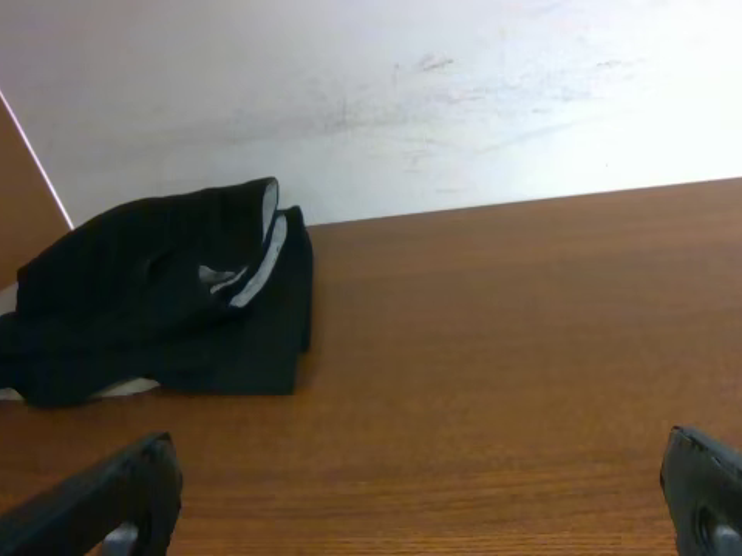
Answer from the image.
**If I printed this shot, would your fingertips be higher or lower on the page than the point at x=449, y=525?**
higher

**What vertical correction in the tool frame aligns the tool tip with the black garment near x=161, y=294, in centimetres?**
11.4 down

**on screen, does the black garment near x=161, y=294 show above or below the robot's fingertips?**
above

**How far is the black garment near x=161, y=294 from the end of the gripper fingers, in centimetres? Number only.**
37.0

